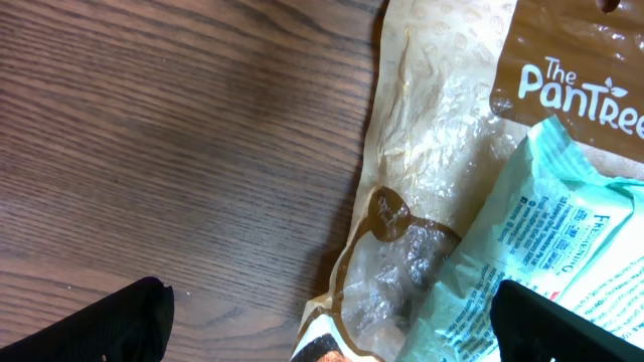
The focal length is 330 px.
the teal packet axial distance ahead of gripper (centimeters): 0.7
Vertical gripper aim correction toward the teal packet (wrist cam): up
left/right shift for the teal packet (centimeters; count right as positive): 6.8
